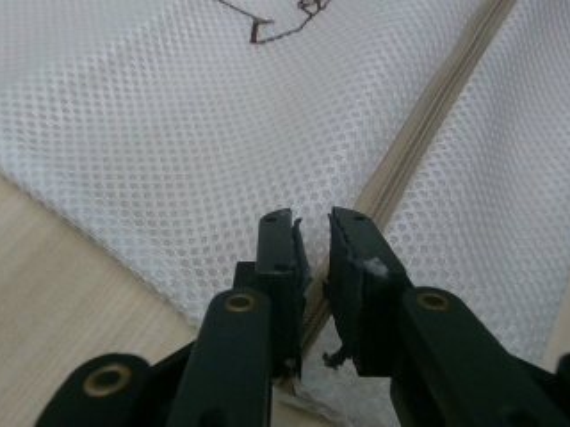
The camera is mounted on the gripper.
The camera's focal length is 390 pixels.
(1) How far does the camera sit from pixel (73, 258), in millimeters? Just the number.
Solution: 110
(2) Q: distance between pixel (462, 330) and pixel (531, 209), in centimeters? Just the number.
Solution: 10.0
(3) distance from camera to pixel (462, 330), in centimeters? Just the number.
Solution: 6.0
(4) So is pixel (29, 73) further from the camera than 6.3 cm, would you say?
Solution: Yes.
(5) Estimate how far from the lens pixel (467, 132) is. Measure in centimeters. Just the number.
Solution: 13.7
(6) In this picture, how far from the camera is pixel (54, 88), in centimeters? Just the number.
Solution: 14.5
